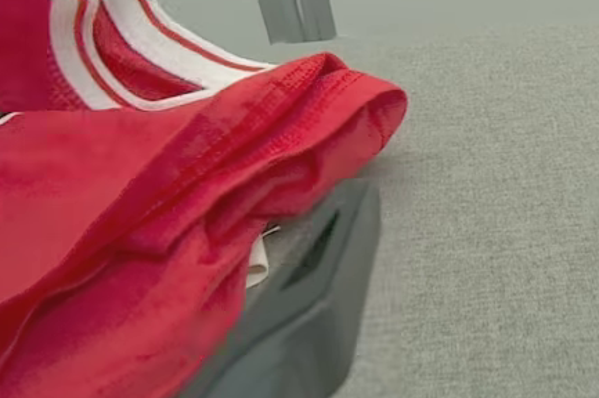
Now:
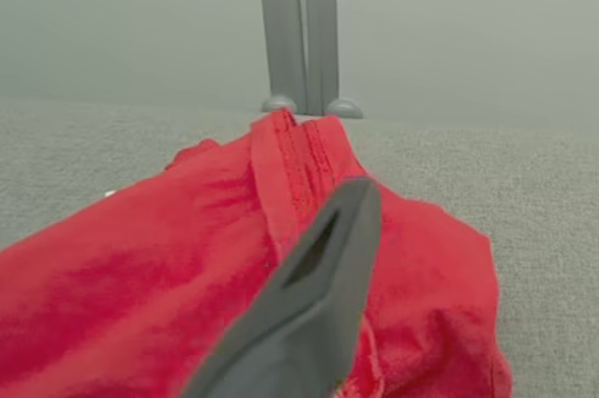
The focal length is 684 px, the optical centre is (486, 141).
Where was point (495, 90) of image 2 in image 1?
[489, 2]
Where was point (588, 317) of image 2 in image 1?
[585, 168]
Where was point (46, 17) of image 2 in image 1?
out of view
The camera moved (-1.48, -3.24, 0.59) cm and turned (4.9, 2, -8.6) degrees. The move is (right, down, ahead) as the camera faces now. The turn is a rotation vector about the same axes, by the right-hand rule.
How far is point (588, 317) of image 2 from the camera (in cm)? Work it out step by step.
Same point in image 1: (585, 168)
Lens distortion: small
With the camera's turn undone = (585, 168) rotated by (-4.9, -2, 8.6) degrees = (552, 239)
Shift in y = 239 - 317 = -78 px
Pixels from centre = 239 - 141 = 98 px
Depth = (focal length × move down - pixels from centre × move ahead) / shift = (684 × (-3.24) - 98 × 0.59) / (-78) = (-2216.16 - 57.82) / (-78) = -2273.98 / (-78) = 29.2 cm
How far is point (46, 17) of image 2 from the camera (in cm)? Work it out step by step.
Same point in image 1: out of view, so can't triangulate
Estimated depth ≈ 70.7 cm
